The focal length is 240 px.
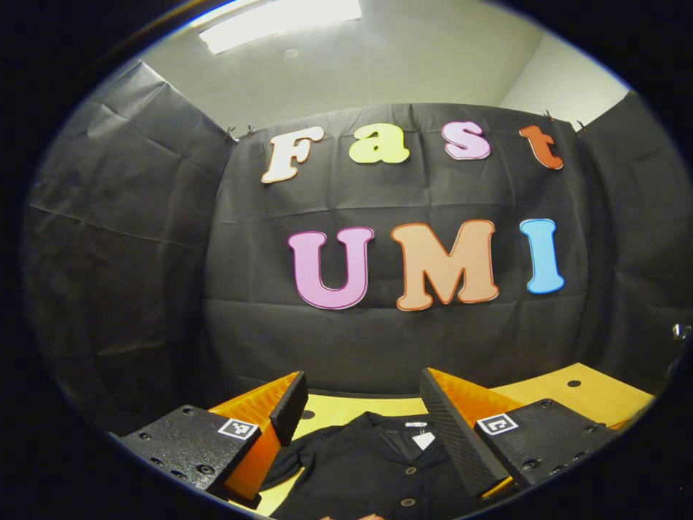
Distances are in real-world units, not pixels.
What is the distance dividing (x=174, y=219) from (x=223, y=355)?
62.7cm

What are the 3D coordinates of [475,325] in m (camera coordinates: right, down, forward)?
(0.382, 0.222, 0.577)

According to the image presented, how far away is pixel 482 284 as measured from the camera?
0.593 m

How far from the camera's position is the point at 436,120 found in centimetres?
73.3

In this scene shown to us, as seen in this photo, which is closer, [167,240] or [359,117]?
[167,240]

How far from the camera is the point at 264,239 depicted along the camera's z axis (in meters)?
0.826

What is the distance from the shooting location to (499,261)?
586mm

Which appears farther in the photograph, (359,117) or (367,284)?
(359,117)

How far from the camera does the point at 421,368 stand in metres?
0.605

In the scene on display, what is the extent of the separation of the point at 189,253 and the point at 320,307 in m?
0.564

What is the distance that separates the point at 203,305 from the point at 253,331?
284 mm

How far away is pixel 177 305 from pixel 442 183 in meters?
1.044

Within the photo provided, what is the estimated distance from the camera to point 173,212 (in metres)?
0.636

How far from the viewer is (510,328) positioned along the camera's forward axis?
20.81 inches

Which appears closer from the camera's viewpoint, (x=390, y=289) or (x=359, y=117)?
(x=390, y=289)

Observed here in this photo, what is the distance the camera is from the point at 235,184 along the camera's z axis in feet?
3.060

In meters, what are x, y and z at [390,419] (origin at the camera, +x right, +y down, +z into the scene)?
(0.104, 0.459, 0.435)

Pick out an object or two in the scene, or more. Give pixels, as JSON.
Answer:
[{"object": "white tag", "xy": [423, 439]}]
